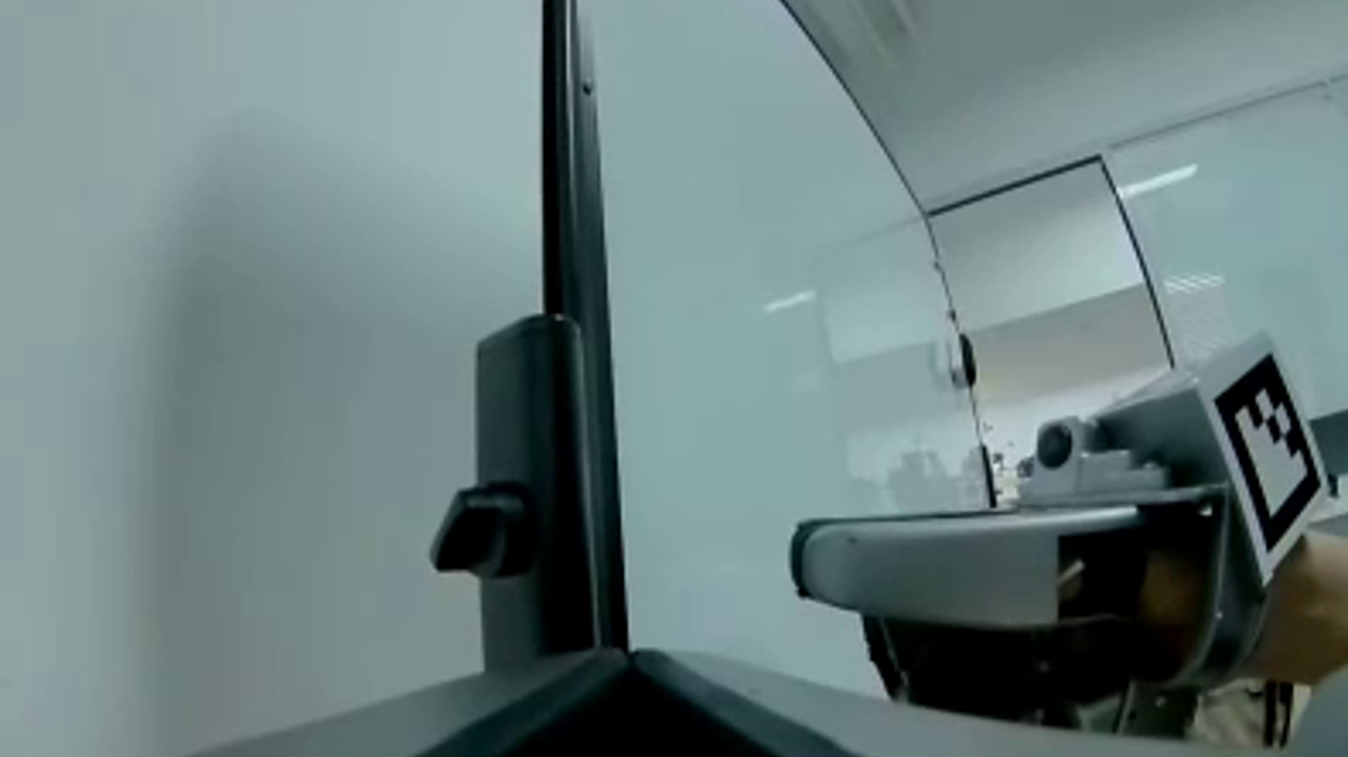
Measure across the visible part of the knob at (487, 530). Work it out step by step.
Actual size ≈ 2.4 cm
Opposite edges: (438, 530), (534, 530)
Size in pixels = 534 − 438 = 96 px
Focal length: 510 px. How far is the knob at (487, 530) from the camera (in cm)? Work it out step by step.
Distance from the camera = focal length × actual size / size in pixels = 510 × 2.4 / 96 = 12.8 cm
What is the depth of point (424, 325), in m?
0.474
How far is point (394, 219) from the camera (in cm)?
47.2
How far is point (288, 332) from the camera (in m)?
0.381
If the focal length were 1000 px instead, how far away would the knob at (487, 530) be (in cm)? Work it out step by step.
Distance from the camera = focal length × actual size / size in pixels = 1000 × 2.4 / 96 = 25.0 cm
